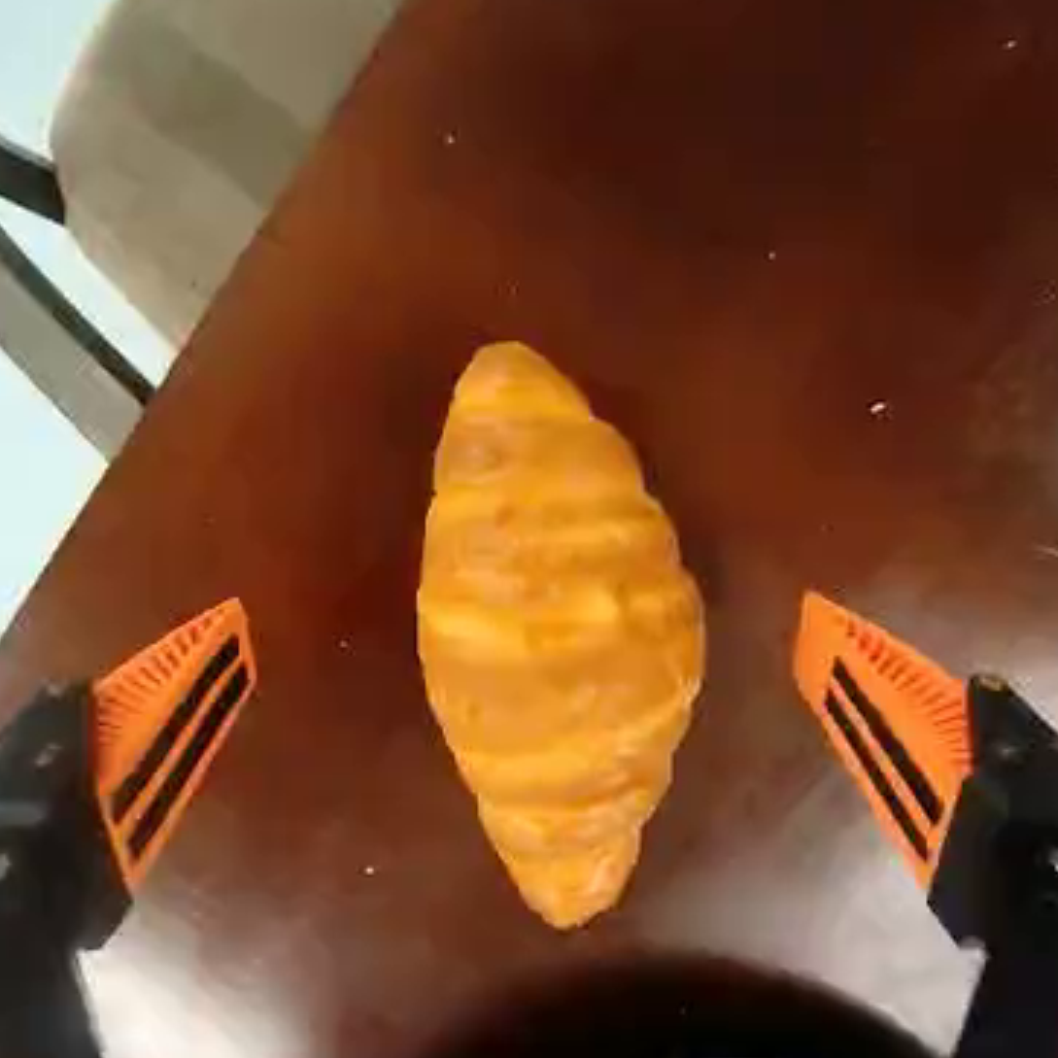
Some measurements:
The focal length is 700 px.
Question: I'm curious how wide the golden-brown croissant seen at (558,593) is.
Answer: I'd say 6.4 centimetres.

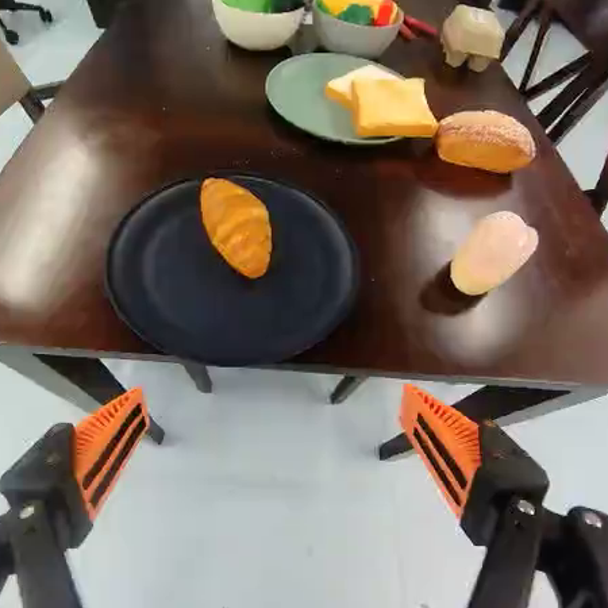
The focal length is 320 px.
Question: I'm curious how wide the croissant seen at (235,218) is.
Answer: I'd say 6.6 centimetres.

